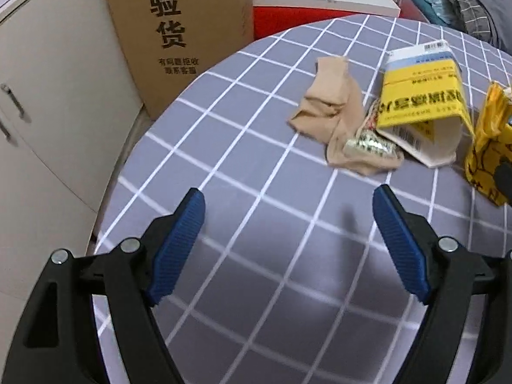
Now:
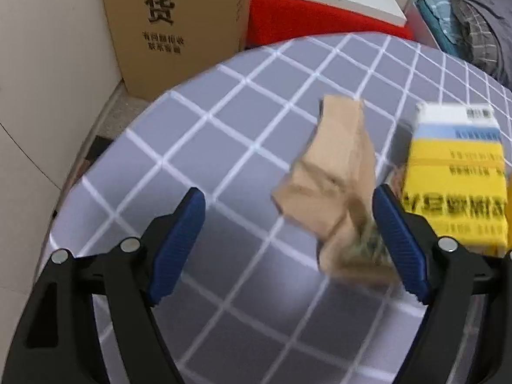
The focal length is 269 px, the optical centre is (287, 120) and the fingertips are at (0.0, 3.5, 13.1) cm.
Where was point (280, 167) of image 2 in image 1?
[291, 104]
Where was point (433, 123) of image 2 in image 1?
[399, 59]
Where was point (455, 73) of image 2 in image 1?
[429, 35]
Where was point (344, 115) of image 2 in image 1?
[334, 67]
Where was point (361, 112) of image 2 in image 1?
[347, 64]
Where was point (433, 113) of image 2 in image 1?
[399, 54]
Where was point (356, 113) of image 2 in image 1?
[342, 65]
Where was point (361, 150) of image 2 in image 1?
[348, 86]
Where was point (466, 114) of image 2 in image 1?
[424, 48]
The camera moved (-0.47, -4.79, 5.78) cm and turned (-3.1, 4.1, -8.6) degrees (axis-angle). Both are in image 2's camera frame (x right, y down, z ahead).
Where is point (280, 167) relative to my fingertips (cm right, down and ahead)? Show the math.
Same point in image 1: (291, 104)
Lens distortion: small
Corrected for the turn = (291, 104) rotated by (3.1, -4.1, 8.6) degrees = (275, 89)
Shift in y = 89 − 167 = -78 px
Pixels from centre = 89 − 120 = -31 px
Depth = (focal length × move down − pixels from centre × move ahead) / shift = (269 × (-4.79) − (-31) × 5.78) / (-78) = (-1288.51 − (-179.18)) / (-78) = -1109.33 / (-78) = 14.2 cm
Right of the camera = (x − centre x) × depth / focal length = (280 − 287) × 14.2 / 269 = -0.4 cm
Down from the camera = (y − centre y) × depth / focal length = (167 − 120) × 14.2 / 269 = 2.5 cm
From the fingertips = (right, down, depth) − fingertips = (-0.4, 2.5, 14.2) − (0.0, 3.5, 13.1) = (-0.4, -1.0, 1.1) cm
Between the fingers? maybe
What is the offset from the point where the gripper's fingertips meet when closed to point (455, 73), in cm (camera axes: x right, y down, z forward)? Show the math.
Same point in image 1: (429, 35)
Lens distortion: large, but it mostly cancels out here
Corrected for the turn = (429, 35) rotated by (3.1, -4.1, 8.6) degrees = (419, 43)
Shift in x = 419 − 455 = -36 px
Pixels from centre = 419 − 287 = 132 px
Depth = (focal length × move right − pixels from centre × move ahead) / shift = (269 × (-0.47) − 132 × 5.78) / (-36) = (-126.43 − 762.96) / (-36) = -889.39 / (-36) = 24.7 cm
Right of the camera ≈ 18.3 cm
Down from the camera ≈ -5.0 cm
From the fingertips = (right, down, depth) − fingertips = (18.3, -5.0, 24.7) − (0.0, 3.5, 13.1) = (18.3, -8.5, 11.6) cm
Between the fingers? no
